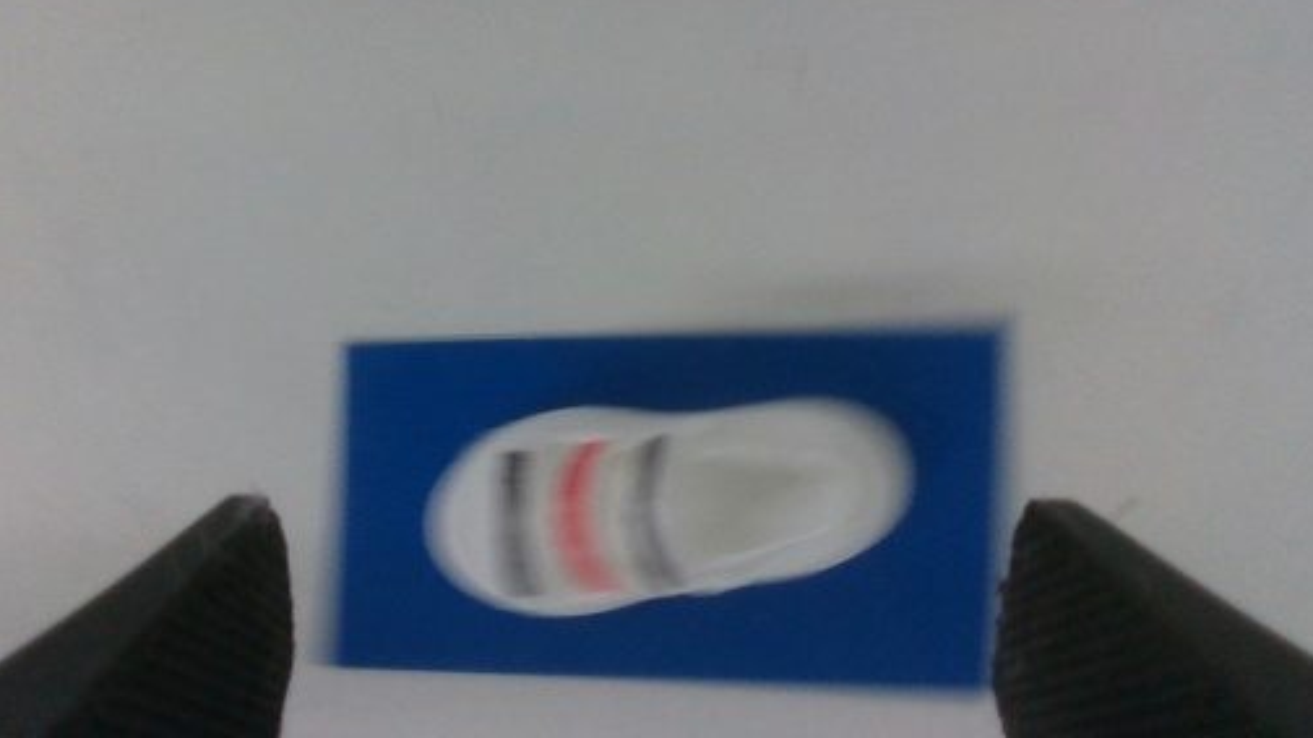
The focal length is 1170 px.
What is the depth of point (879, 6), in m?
0.340
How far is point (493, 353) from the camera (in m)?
0.349
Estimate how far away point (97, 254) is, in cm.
38.0
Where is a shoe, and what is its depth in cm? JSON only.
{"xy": [605, 507], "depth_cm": 32.2}
